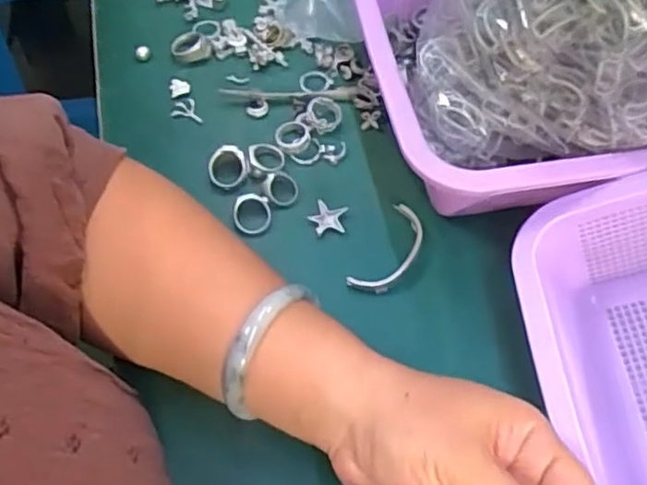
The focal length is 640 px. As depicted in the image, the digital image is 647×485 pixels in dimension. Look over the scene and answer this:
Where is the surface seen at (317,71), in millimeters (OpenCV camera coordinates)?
(-4, -122, 452)

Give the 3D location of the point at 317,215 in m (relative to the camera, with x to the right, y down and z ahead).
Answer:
(-0.003, -0.017, 0.392)

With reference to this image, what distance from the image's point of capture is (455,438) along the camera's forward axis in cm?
23.6

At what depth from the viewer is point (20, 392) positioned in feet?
0.726

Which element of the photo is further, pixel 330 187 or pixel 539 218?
pixel 330 187

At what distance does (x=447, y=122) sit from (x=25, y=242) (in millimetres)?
225

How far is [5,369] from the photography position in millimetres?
219

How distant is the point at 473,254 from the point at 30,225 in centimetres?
25.4

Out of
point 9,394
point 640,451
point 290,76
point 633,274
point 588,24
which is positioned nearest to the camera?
point 9,394

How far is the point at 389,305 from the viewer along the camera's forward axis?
376 mm

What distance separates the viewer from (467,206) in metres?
0.375

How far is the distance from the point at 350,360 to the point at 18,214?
0.151m

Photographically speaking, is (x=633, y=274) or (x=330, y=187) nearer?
(x=633, y=274)

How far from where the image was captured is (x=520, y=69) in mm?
316

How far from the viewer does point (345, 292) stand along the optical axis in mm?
373

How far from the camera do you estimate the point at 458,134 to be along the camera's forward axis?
0.360 metres

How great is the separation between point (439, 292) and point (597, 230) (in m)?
0.096

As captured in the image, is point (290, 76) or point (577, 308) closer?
point (577, 308)

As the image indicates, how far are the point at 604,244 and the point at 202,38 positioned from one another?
0.983 feet

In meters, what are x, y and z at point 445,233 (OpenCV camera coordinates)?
(0.077, -0.006, 0.401)

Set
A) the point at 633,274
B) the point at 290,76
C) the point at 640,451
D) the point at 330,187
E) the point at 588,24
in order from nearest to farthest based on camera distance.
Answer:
the point at 588,24, the point at 640,451, the point at 633,274, the point at 330,187, the point at 290,76

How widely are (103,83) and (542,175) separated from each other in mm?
305

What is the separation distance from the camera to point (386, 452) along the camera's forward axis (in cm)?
24.2
